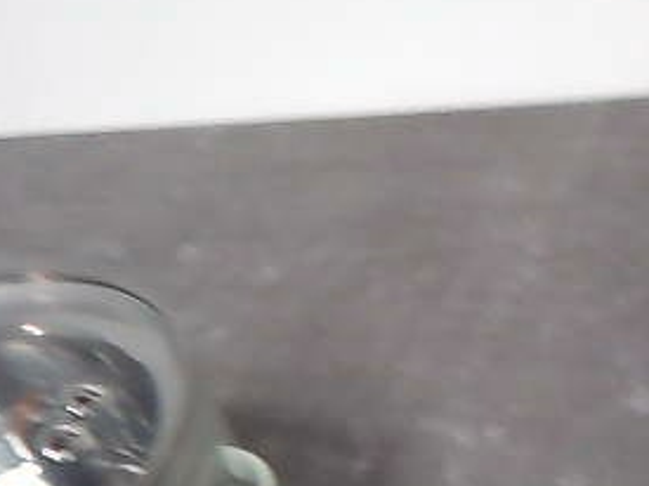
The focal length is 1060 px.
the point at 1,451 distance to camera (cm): 49.6
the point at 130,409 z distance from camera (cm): 45.5
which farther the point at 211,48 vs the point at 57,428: point at 211,48
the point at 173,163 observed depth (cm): 91.0
